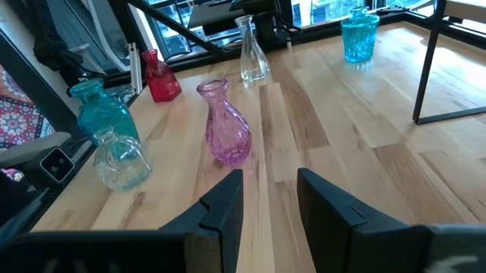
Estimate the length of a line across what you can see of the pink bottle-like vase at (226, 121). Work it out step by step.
Actual span ≈ 4.9 cm
Edge pixels: (206, 126), (244, 118)
Span in the image = √((244 - 206)² + (126 - 118)²) = 39 px
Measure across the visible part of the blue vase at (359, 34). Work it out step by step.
Actual span ≈ 6.6 cm
Edge pixels: (341, 31), (375, 37)
Span in the image = √((375 - 341)² + (37 - 31)²) = 35 px
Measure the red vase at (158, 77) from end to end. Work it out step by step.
Actual span ≈ 11.8 cm
Edge pixels: (145, 51), (170, 100)
Span in the image = √((170 - 145)² + (100 - 51)²) = 55 px
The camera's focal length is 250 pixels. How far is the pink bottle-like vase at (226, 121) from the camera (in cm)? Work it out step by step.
Depth = focal length · actual span / span in the image = 250 · 4.9 / 39 = 31.4 cm
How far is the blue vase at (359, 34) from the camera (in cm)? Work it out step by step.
Depth = focal length · actual span / span in the image = 250 · 6.6 / 35 = 47.1 cm
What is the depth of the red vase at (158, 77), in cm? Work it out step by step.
Depth = focal length · actual span / span in the image = 250 · 11.8 / 55 = 53.6 cm
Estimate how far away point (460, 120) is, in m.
0.307
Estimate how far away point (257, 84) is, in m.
0.534
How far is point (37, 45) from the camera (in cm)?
67.7
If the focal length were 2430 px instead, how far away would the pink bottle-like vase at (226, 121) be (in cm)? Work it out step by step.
Depth = focal length · actual span / span in the image = 2430 · 4.9 / 39 = 305.3 cm
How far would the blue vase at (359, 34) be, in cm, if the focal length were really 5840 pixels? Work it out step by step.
Depth = focal length · actual span / span in the image = 5840 · 6.6 / 35 = 1101.3 cm
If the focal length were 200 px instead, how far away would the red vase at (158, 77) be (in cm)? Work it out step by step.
Depth = focal length · actual span / span in the image = 200 · 11.8 / 55 = 42.9 cm
